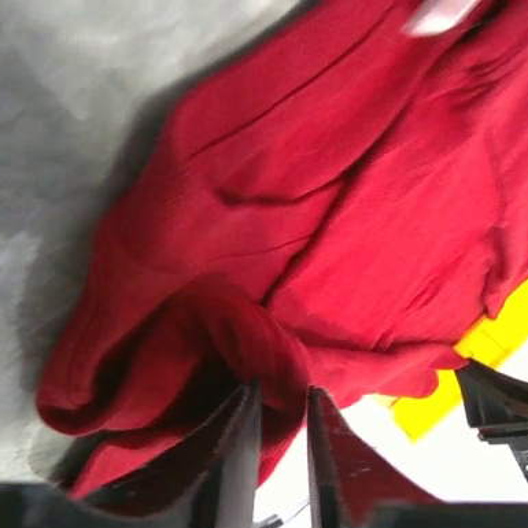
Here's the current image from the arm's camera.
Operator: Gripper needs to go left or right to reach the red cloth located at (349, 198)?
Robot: Right.
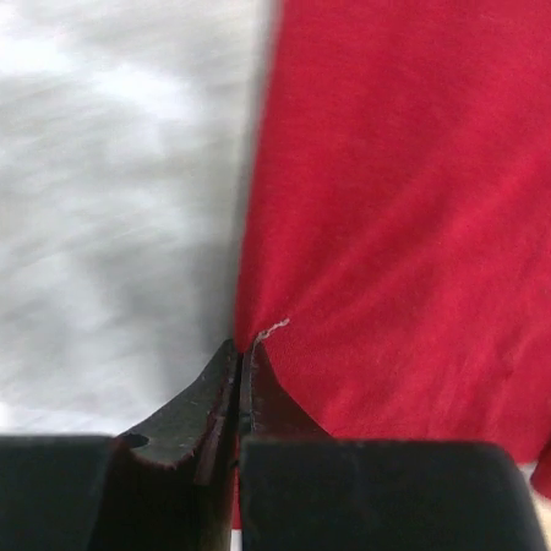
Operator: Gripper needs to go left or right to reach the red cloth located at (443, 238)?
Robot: Right.
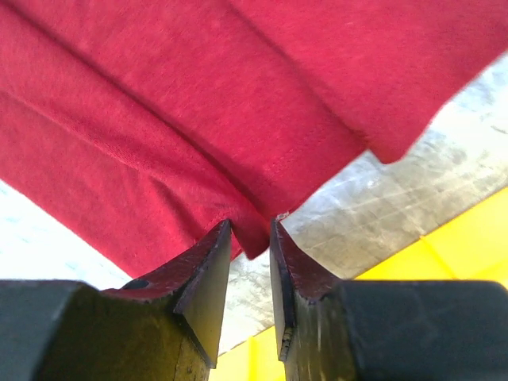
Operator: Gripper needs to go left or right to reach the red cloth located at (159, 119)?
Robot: Left.
